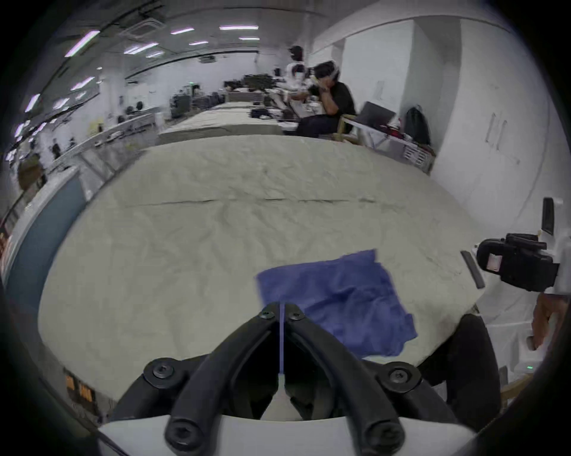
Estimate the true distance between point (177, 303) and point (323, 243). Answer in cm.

Around 30.8 centimeters.

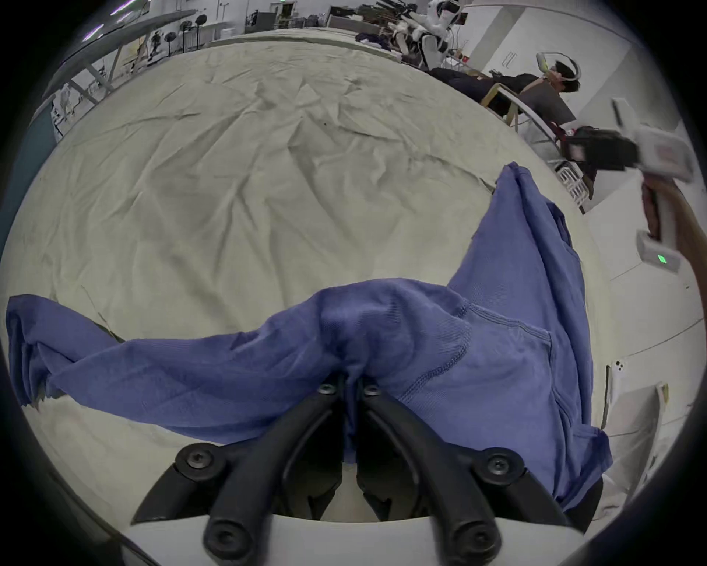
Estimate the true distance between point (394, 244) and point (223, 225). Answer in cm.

Around 9.5 centimeters.

